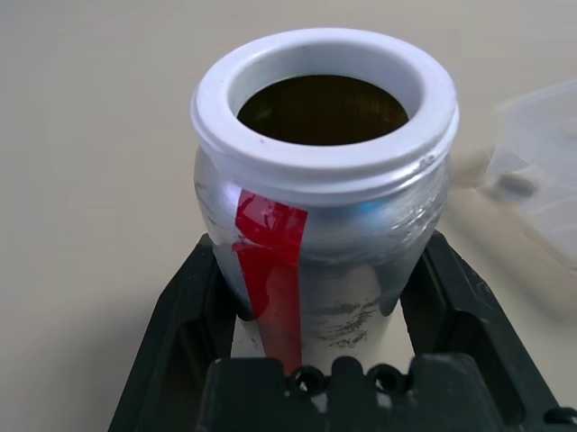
The scene depth at point column 499, row 375 is 2.6 inches.
The camera is separated from point column 336, row 110 by 3.6 inches.
Out of point column 463, row 281 and the small silver bottle at column 320, row 217, closest to the camera is the small silver bottle at column 320, row 217.
The depth of point column 215, row 289 exceeds that of point column 202, row 418 by 1.3 inches.
Point column 190, row 346 appears at a camera distance of 3.2 inches.
